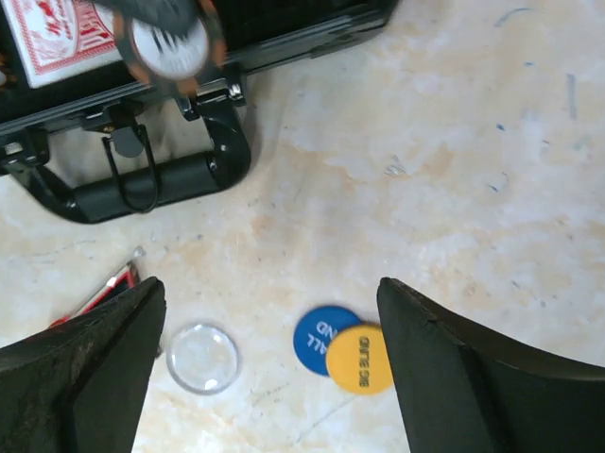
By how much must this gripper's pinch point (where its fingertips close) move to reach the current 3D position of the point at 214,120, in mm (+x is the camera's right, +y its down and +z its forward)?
(-36, -77, 63)

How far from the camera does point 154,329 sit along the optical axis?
0.438 feet

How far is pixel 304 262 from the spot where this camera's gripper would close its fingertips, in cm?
11.2

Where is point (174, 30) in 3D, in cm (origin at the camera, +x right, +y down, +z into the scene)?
(-4.3, -6.6, 13.5)

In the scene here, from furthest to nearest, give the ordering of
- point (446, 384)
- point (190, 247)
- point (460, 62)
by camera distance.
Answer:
point (190, 247), point (460, 62), point (446, 384)

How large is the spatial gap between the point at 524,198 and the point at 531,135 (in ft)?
0.117

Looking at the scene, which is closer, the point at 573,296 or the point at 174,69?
the point at 174,69

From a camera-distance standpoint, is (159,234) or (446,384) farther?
(159,234)

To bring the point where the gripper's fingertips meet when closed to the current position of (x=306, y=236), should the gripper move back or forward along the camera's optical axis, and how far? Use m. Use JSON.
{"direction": "forward", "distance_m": 0.108}

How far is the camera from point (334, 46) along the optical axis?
0.714ft

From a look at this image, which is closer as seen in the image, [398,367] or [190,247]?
[398,367]

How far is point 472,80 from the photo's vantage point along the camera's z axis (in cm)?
23.1

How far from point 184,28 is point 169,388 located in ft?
0.797

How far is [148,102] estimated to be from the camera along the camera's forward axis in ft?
0.726

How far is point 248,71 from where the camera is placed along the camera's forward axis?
0.221 metres

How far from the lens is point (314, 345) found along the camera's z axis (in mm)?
265

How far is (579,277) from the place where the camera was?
24.7 cm

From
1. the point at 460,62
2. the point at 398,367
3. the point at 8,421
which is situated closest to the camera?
the point at 8,421

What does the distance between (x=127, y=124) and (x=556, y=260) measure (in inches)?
10.21

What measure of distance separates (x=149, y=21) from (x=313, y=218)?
0.148 m

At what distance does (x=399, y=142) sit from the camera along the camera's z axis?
24.1cm

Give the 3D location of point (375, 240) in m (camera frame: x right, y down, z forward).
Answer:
(0.044, 0.008, 0.253)

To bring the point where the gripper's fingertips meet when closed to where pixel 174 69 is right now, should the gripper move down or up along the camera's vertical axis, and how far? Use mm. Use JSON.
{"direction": "up", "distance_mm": 78}

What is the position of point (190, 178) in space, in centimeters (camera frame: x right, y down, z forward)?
(-6.5, -2.8, 23.4)

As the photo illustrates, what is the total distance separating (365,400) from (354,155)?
16.2 cm

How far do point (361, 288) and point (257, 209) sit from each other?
0.082 meters

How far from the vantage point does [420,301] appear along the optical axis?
116mm
